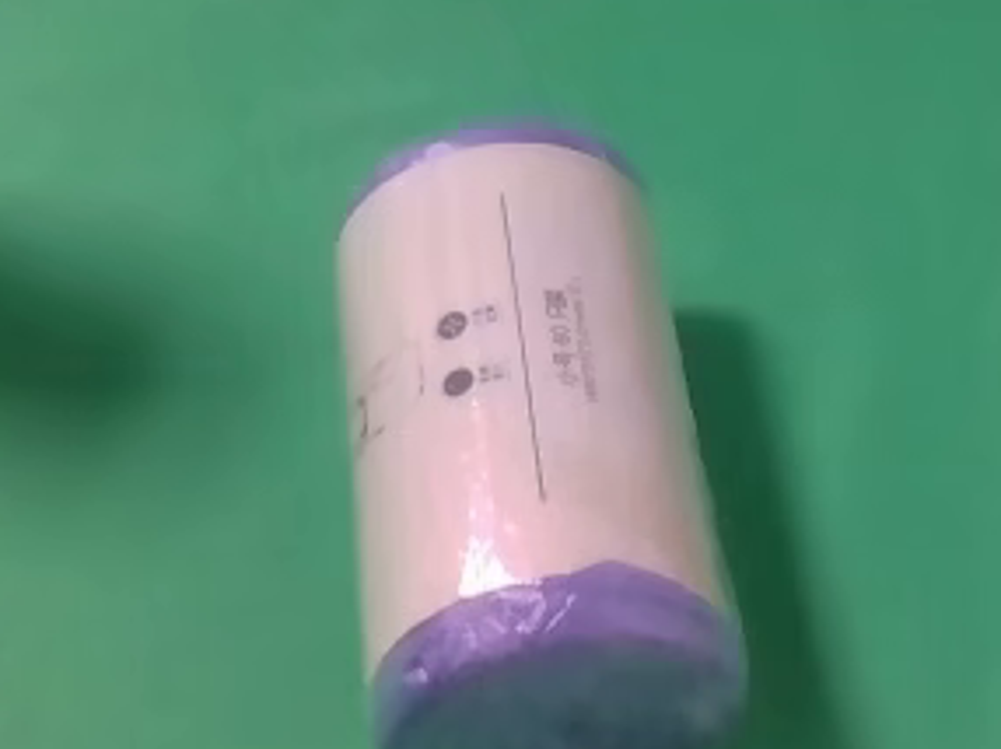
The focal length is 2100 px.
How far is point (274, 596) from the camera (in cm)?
40.3
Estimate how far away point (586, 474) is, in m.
0.354
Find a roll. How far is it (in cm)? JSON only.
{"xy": [554, 649], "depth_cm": 33.4}
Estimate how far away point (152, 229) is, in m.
0.468
